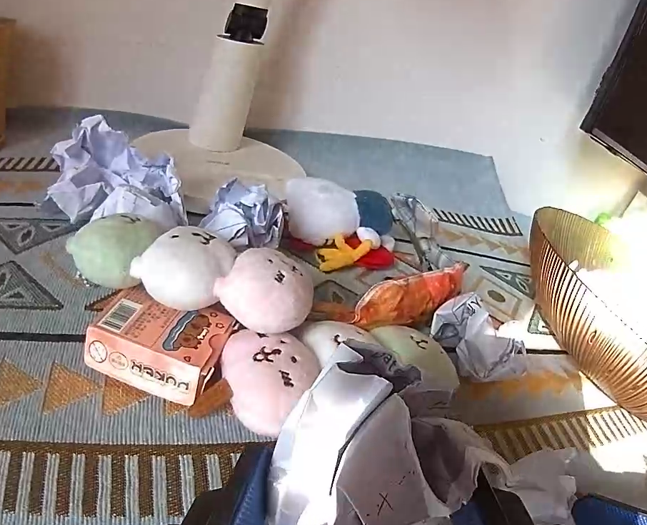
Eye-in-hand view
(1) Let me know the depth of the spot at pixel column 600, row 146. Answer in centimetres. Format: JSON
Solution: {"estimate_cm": 55}
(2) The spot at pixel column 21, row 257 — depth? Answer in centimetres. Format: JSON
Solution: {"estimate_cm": 21}
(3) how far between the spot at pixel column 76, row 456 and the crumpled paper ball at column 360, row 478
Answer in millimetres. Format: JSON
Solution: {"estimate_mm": 112}
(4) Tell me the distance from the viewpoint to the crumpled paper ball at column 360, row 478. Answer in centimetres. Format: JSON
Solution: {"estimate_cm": 9}
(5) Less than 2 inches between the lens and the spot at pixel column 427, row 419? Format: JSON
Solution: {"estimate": false}
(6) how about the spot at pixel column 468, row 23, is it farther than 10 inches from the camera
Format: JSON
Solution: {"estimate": true}
